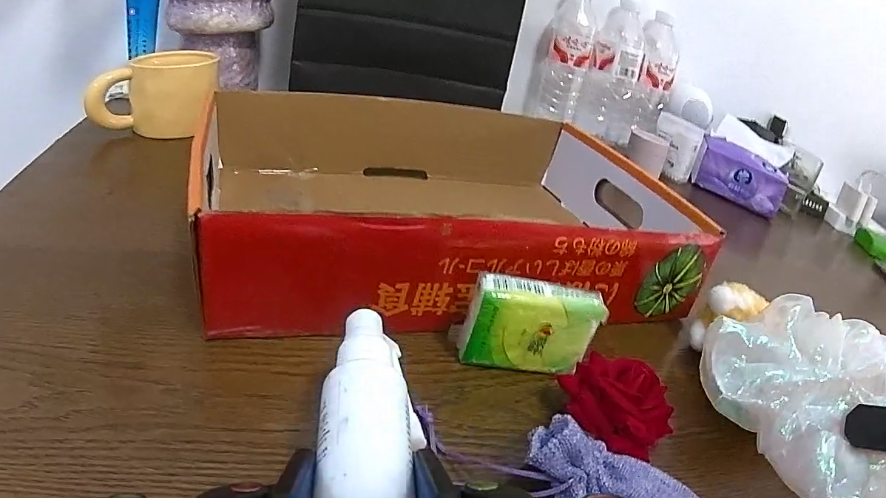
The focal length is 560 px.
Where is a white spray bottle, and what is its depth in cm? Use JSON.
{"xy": [368, 425], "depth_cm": 14.8}
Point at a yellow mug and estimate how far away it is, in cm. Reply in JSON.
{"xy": [171, 85], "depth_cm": 47.5}
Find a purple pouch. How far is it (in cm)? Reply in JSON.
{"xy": [730, 172], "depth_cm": 62.2}
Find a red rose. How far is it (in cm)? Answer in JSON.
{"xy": [614, 399], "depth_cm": 22.6}
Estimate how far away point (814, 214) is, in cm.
72.7
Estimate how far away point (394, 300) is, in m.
0.28
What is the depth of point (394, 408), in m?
0.16
